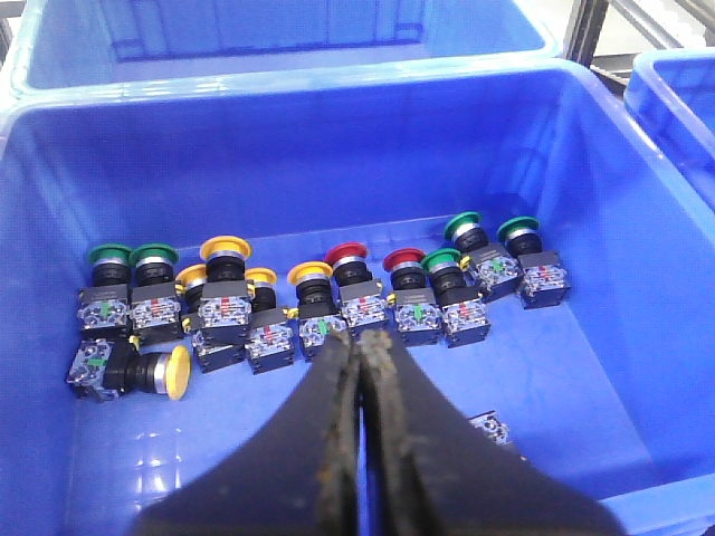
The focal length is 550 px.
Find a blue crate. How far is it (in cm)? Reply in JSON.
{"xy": [599, 380], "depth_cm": 43.0}
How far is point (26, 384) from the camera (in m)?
0.327
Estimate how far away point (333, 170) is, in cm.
46.1
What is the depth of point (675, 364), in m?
0.357
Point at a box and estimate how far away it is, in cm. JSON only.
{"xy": [80, 47], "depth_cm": 54.8}
